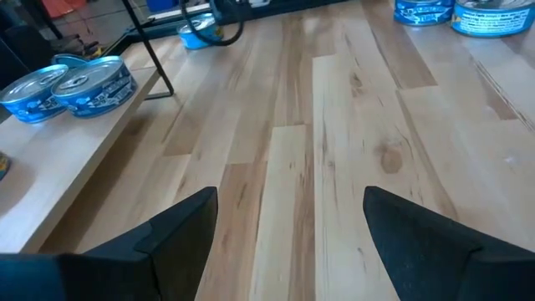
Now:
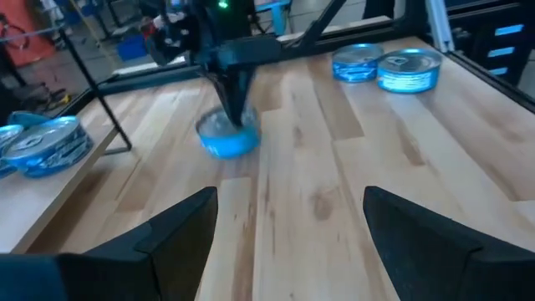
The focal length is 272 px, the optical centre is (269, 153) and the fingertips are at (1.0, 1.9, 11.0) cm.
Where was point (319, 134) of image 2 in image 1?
[382, 82]
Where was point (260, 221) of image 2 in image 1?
[318, 172]
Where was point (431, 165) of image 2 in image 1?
[526, 119]
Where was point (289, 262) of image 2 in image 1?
[354, 216]
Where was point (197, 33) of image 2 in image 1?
out of view
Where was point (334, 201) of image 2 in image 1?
[404, 154]
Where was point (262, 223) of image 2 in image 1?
[320, 174]
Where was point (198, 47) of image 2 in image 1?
out of view
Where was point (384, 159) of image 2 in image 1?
[464, 111]
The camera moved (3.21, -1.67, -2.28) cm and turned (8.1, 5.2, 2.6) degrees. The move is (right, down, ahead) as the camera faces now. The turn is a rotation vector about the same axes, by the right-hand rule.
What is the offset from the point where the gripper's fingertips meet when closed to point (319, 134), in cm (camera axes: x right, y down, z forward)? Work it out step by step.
Same point in image 1: (382, 82)
Lens distortion: small
With the camera's turn undone = (382, 82) rotated by (-8.1, -5.2, -2.6) degrees = (349, 119)
Parallax in x = 349 - 319 = 30 px
Pixels from centre = 349 - 269 = 80 px
Depth = (focal length × move right - pixels from centre × move ahead) / parallax = (272 × 3.21 - 80 × (-2.28)) / 30 = (873.12 - (-182.4)) / 30 = 1055.52 / 30 = 35.2 cm
Right of the camera = (x - centre x) × depth / focal length = (319 - 269) × 35.2 / 272 = 6.5 cm
Down from the camera = (y - centre y) × depth / focal length = (134 - 153) × 35.2 / 272 = -2.5 cm
From the fingertips = (right, down, depth) - fingertips = (6.5, -2.5, 35.2) - (1.0, 1.9, 11.0) = (5.5, -4.4, 24.2) cm
Between the fingers? no
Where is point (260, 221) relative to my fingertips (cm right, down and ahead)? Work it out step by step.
Same point in image 1: (318, 172)
Lens distortion: small
With the camera's turn undone = (318, 172) rotated by (-8.1, -5.2, -2.6) degrees = (295, 209)
Parallax in x = 295 - 260 = 35 px
Pixels from centre = 295 - 269 = 26 px
Depth = (focal length × move right - pixels from centre × move ahead) / parallax = (272 × 3.21 - 26 × (-2.28)) / 35 = (873.12 - (-59.28)) / 35 = 932.4 / 35 = 26.6 cm
Right of the camera ≈ -0.9 cm
Down from the camera ≈ 6.8 cm
From the fingertips = (right, down, depth) - fingertips = (-0.9, 6.8, 26.6) - (1.0, 1.9, 11.0) = (-1.9, 4.9, 15.6) cm
Between the fingers? no
